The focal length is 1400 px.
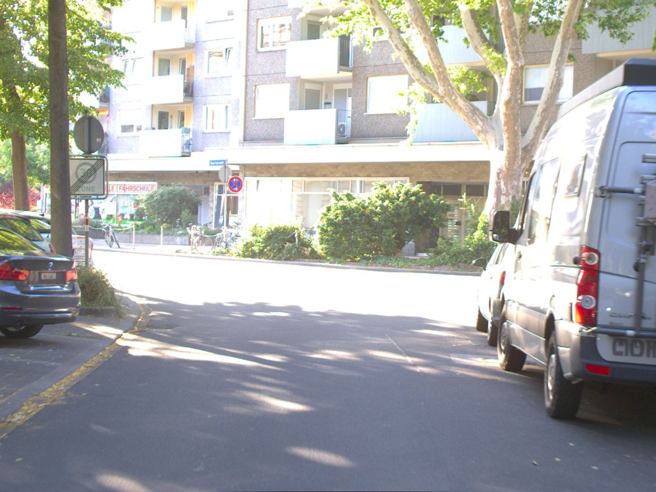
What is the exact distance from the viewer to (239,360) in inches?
598

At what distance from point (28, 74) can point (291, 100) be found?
2736cm

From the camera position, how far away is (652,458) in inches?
381

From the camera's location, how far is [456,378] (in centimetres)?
1391

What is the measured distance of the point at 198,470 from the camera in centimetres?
862

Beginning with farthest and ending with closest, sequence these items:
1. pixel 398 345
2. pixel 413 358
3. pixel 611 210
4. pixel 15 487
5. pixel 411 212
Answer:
pixel 411 212 → pixel 398 345 → pixel 413 358 → pixel 611 210 → pixel 15 487

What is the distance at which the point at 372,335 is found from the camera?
62.0ft

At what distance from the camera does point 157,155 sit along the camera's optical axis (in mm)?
74485

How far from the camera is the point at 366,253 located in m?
43.2

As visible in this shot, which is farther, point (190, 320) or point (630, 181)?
point (190, 320)

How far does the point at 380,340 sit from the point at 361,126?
123 ft

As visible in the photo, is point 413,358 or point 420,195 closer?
point 413,358

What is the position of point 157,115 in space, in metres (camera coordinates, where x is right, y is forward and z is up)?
(-9.10, 74.80, 6.90)

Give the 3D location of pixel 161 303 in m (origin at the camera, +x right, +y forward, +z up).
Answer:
(-2.87, 24.19, -0.98)

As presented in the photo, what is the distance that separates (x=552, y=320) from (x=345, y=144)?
41.6 metres

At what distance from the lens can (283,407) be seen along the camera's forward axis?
11455 mm

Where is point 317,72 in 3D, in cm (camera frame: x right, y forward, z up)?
(-42, 5570, 685)

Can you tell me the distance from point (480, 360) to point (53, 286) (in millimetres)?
4857

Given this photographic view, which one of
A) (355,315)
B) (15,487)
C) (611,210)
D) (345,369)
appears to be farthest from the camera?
(355,315)

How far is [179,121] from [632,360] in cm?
6612

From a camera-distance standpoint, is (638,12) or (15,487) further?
(638,12)

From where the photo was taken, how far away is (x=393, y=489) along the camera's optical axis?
8.03 m

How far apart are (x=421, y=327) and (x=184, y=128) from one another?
52572 mm
